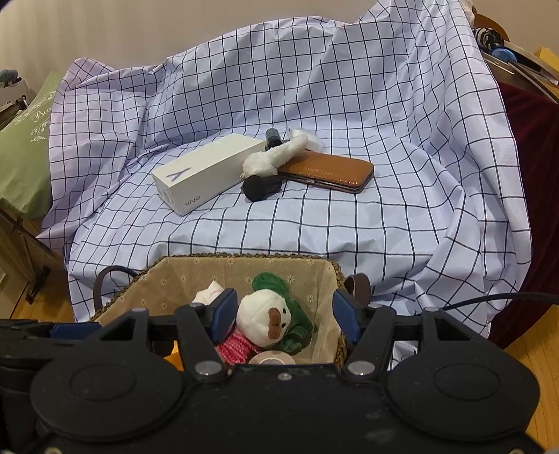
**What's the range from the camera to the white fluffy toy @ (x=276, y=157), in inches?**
14.9

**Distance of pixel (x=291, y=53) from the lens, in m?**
0.487

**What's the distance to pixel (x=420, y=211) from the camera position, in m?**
0.313

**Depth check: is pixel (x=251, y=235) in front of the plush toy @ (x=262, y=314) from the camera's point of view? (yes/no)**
no

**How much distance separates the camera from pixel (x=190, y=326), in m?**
0.075

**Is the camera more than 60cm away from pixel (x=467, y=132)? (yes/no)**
no

